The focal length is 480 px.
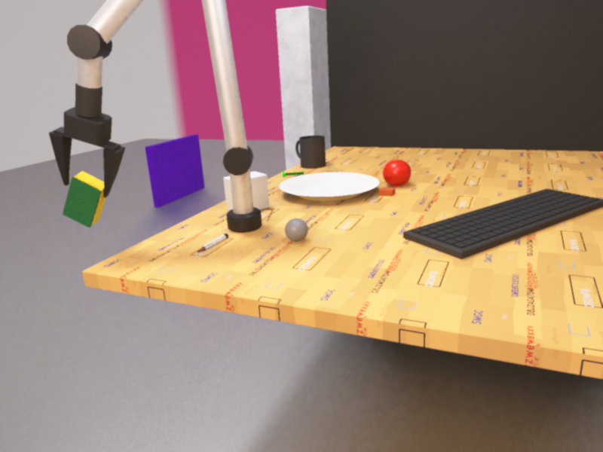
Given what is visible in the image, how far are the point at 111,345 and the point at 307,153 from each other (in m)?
0.982

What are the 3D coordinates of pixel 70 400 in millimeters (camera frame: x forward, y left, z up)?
(1436, 688, -520)

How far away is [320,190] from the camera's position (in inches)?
47.63

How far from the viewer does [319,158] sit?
1474mm

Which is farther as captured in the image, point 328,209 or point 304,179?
point 304,179

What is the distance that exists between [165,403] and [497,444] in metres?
0.904

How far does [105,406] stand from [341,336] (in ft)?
2.561

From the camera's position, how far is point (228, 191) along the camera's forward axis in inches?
42.12

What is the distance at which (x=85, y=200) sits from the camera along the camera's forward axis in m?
0.929

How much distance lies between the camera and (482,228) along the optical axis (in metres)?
0.844

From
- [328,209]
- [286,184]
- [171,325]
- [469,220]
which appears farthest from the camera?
[171,325]

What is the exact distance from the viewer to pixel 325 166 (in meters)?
1.507

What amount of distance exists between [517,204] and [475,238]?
0.229 meters

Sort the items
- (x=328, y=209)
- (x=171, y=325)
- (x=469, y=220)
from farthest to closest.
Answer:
(x=171, y=325), (x=328, y=209), (x=469, y=220)

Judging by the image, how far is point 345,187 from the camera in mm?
1225

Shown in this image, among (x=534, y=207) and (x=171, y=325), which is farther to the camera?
(x=171, y=325)

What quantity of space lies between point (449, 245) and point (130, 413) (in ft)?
3.459

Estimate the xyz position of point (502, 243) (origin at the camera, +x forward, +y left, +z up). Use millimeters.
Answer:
(812, -338, -30)

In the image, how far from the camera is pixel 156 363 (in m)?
1.594

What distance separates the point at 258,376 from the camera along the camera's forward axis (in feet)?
4.916

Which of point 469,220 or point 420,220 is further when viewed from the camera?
point 420,220

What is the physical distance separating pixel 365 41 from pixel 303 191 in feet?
2.497

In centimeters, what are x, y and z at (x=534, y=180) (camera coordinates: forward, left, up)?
(120.5, -58.1, 11.4)
